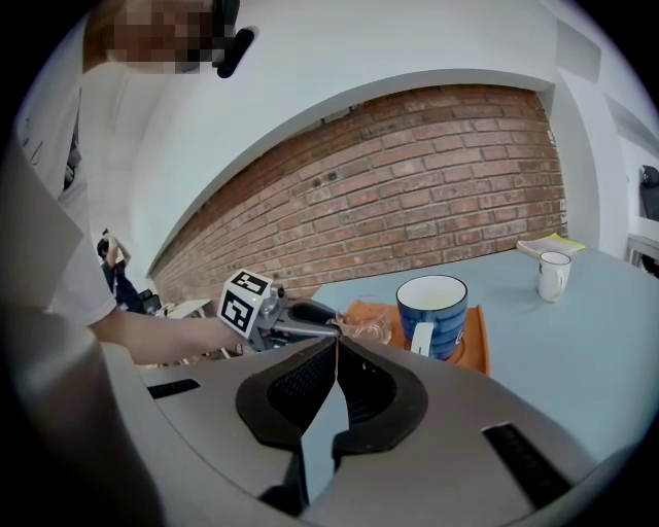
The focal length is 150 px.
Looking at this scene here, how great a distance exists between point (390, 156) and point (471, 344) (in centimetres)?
58.9

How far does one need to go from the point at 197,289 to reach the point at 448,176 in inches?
81.26

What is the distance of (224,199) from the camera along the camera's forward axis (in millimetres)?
772

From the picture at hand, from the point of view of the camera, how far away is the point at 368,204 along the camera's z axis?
1.847 ft

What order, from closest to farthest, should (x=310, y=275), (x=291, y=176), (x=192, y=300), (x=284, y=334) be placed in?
(x=284, y=334) → (x=291, y=176) → (x=310, y=275) → (x=192, y=300)

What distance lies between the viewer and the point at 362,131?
47.2 cm

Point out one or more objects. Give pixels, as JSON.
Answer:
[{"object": "tray", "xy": [476, 340]}]

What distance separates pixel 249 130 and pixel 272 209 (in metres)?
0.361

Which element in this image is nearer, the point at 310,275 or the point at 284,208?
the point at 284,208

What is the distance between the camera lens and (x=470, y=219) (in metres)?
0.456

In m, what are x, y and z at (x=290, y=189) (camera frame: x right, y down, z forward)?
(-0.198, -0.325, 0.635)

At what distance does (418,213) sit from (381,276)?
0.284 m

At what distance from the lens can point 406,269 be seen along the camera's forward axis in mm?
592

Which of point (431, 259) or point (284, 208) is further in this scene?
point (284, 208)

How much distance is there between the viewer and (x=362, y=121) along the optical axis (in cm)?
45.8

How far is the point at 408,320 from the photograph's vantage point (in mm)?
150

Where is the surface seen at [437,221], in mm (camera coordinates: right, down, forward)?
(369, -152, 501)

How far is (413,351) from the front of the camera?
0.388ft
